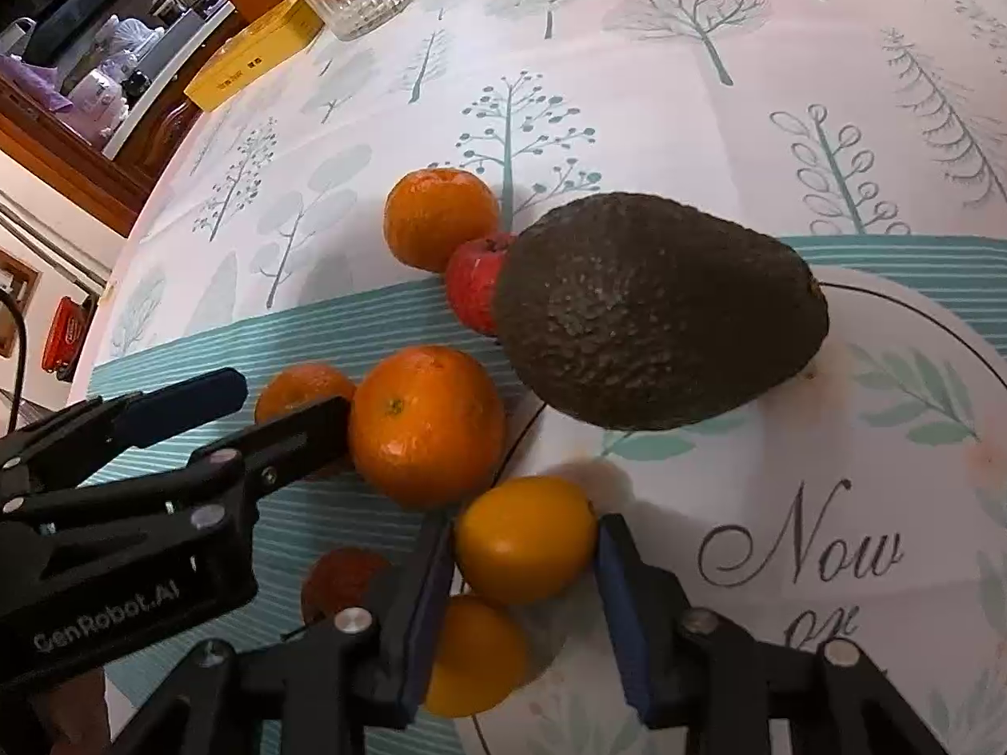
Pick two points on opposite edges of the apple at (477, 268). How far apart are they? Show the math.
Actual span ≈ 2.8 cm
Endpoints: (465, 326), (484, 236)
Span in pixels = √((484 - 465)² + (326 - 236)²) = 92 px
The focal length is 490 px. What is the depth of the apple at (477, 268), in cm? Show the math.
Depth = focal length · actual span / span in pixels = 490 · 2.8 / 92 = 14.9 cm
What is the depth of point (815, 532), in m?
0.109
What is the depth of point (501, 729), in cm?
12.0
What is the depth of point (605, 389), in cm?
10.1
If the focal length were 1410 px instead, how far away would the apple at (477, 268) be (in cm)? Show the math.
Depth = focal length · actual span / span in pixels = 1410 · 2.8 / 92 = 42.9 cm
